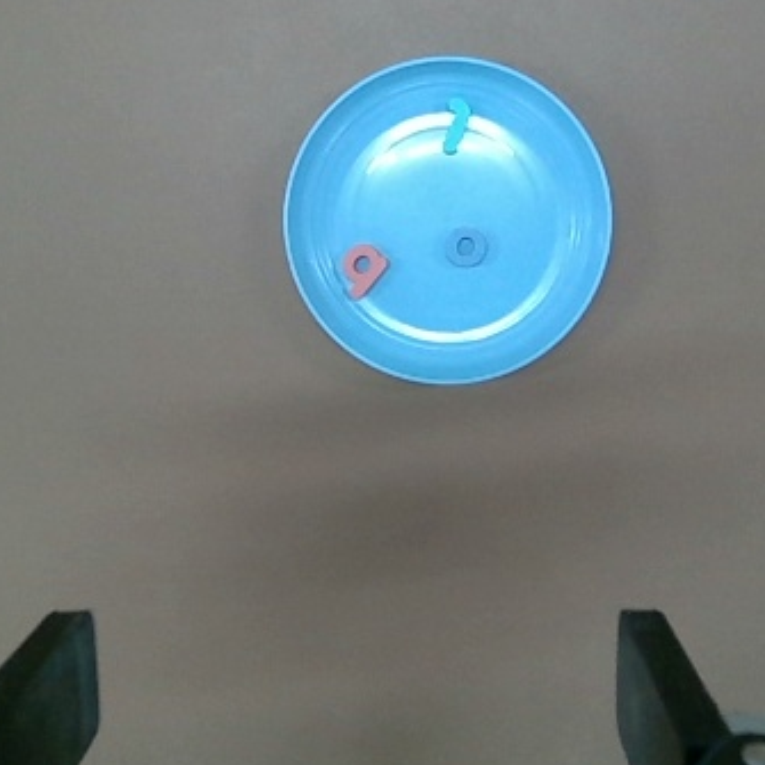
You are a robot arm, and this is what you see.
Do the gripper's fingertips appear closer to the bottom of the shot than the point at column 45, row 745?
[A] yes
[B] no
[B]
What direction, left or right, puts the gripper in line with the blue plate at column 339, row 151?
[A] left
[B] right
[A]
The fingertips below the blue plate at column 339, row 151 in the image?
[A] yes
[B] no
[A]
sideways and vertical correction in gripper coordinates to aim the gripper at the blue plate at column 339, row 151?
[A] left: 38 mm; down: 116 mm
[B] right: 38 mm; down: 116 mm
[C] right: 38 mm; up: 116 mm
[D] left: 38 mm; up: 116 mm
[D]
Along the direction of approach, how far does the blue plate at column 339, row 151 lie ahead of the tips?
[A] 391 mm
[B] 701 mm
[A]
